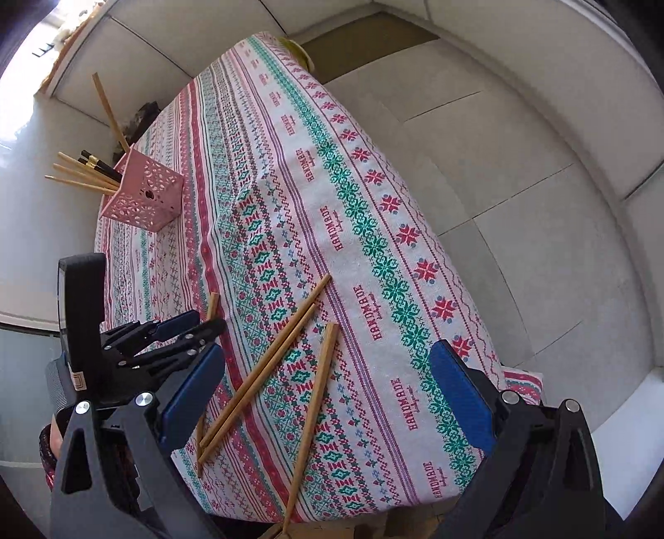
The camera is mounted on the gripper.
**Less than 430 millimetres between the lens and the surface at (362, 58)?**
no

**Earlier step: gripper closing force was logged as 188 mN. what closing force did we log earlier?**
The logged closing force was 188 mN.

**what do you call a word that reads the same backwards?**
A palindrome

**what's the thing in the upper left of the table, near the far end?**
It's a pink perforated holder with sticks in and around it.

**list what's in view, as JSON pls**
["patterned tablecloth", "table", "wooden sticks", "pink holder", "black gripper parts", "blue pads", "tiled floor"]

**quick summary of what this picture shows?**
A wide-angle view past black gripper parts of a table with a patterned cloth, with several wooden sticks lying on it and a pink holder near its far end.

